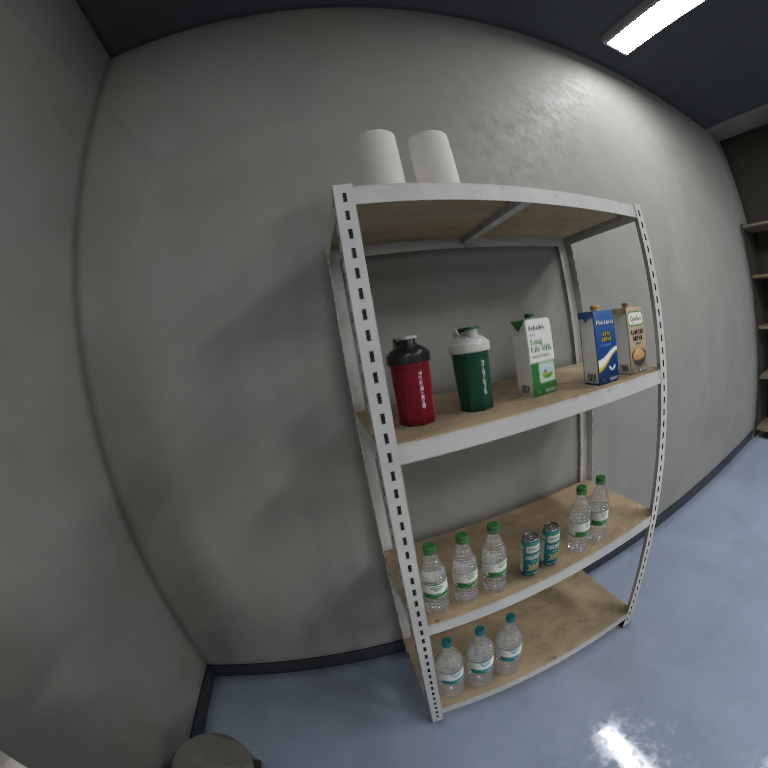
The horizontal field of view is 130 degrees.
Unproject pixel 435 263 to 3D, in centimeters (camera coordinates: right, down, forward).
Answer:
(16.5, -38.6, 102.5)

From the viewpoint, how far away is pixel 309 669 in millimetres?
1064

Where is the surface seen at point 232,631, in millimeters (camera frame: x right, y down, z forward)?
(-605, 988, 997)

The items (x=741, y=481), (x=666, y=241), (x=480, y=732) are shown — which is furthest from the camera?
(x=741, y=481)

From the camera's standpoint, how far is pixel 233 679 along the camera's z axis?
979 mm

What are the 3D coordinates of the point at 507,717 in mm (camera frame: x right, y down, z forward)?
(428, 1156, 700)

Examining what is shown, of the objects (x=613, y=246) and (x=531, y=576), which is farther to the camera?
(x=613, y=246)

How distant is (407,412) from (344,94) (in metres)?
1.143

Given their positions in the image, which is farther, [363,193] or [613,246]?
[613,246]

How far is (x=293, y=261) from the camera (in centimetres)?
93.9

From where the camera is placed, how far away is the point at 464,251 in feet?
3.414

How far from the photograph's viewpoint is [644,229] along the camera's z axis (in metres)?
0.716

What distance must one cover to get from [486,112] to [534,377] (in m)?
1.110

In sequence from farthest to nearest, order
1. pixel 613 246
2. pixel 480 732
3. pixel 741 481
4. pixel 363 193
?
pixel 741 481, pixel 613 246, pixel 480 732, pixel 363 193

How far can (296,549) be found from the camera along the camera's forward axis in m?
1.019

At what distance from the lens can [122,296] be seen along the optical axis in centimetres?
83.2

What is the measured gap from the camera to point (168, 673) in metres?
0.716

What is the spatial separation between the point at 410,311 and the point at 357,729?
1.499 m

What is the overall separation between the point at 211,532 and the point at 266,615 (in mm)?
408

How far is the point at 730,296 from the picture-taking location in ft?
4.864

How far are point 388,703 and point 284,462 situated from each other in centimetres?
102.4

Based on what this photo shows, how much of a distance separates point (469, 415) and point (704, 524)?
6.361ft
